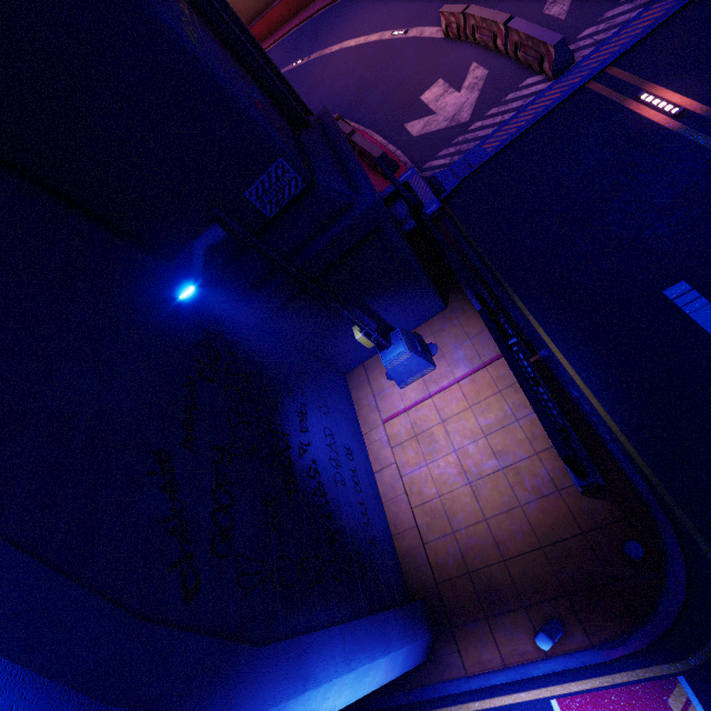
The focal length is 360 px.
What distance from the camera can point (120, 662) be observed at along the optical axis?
2891mm

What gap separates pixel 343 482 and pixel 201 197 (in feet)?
19.4

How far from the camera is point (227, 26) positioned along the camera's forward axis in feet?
20.5

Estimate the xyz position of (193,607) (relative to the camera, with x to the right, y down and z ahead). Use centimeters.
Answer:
(-175, 272, 384)

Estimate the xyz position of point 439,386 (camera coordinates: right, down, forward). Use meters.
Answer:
(1.97, 0.72, 8.34)

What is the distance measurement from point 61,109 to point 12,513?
491 cm

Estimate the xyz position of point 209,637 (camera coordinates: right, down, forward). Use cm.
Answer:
(-144, 278, 351)

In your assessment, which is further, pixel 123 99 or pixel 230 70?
pixel 230 70

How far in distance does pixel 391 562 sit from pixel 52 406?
20.8 feet

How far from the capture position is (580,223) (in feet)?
26.3

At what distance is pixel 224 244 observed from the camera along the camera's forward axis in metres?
6.67

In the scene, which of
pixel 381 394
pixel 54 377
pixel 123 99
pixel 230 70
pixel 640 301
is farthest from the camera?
pixel 381 394

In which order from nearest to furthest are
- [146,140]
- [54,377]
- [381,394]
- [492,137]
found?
[54,377] → [146,140] → [381,394] → [492,137]

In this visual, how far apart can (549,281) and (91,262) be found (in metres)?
8.65

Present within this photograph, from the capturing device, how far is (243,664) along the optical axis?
3.62 meters

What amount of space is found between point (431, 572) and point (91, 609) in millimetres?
5831

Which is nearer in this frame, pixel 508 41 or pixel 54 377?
pixel 54 377

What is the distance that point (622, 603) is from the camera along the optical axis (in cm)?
525

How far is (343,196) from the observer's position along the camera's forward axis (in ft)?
20.2

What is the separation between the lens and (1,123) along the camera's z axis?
181 inches

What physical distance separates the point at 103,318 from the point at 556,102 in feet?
39.0

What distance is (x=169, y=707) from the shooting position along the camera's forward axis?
9.80 ft

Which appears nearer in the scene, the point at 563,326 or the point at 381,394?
the point at 563,326
